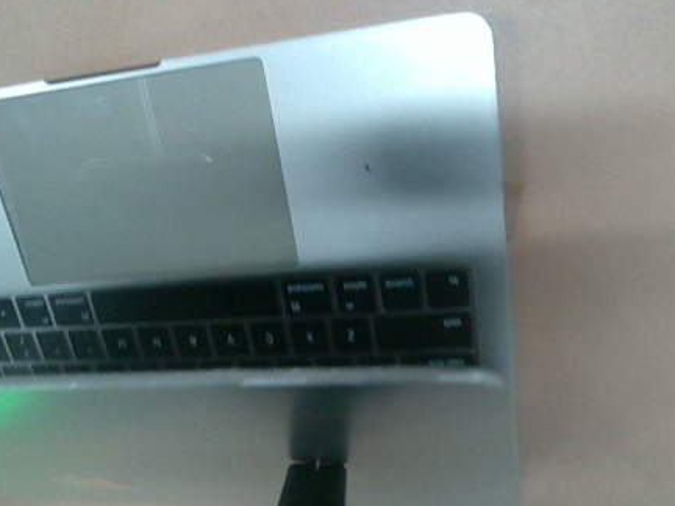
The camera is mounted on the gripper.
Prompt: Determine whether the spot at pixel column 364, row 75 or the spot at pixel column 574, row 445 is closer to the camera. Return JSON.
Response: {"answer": "spot at pixel column 364, row 75"}

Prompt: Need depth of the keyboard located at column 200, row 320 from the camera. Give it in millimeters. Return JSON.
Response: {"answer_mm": 270}

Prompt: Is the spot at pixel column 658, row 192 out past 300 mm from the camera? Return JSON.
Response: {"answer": false}

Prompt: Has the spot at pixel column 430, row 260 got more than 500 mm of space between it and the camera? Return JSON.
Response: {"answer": false}

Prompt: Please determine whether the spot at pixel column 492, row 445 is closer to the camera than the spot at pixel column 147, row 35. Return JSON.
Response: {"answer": true}

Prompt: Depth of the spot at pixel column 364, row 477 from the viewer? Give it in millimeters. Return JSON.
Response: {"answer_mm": 179}

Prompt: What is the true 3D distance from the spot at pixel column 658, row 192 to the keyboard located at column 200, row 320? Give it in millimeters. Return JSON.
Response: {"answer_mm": 193}

